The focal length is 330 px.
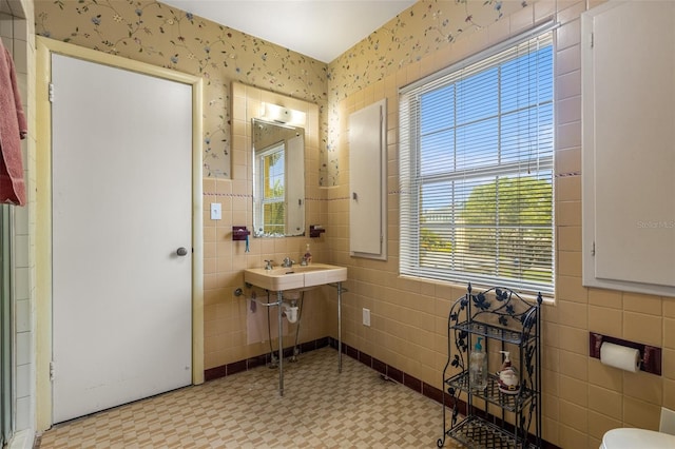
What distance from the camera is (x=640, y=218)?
51.8 inches

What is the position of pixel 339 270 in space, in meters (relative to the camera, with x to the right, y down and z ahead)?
(0.01, 0.36, 2.57)

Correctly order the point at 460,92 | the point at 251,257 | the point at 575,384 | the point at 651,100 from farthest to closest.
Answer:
the point at 251,257, the point at 460,92, the point at 575,384, the point at 651,100

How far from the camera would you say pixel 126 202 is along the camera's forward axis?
211cm

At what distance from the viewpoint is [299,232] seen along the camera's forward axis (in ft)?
9.59

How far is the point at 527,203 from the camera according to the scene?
1.72 meters

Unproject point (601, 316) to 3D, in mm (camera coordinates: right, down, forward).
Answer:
(1144, 400, 1436)

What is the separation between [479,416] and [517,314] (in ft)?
2.18

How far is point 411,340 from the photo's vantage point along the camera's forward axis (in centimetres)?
229

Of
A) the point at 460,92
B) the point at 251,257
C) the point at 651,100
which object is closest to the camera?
the point at 651,100

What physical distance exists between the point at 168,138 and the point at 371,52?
166 centimetres

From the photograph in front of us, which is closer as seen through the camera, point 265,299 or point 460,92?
point 460,92

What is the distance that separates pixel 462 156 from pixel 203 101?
6.04 feet

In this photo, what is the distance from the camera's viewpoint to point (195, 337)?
237 centimetres

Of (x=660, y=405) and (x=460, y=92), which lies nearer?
(x=660, y=405)

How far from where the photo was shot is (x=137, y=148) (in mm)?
2152

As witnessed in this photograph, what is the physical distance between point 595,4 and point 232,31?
89.6 inches

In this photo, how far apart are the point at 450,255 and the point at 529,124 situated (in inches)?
33.7

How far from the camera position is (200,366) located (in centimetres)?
238

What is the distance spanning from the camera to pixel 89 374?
78.8 inches

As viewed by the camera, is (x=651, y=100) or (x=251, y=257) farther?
(x=251, y=257)

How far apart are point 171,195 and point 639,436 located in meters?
2.62

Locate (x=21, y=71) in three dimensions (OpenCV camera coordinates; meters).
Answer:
(-1.56, -0.76, 1.63)
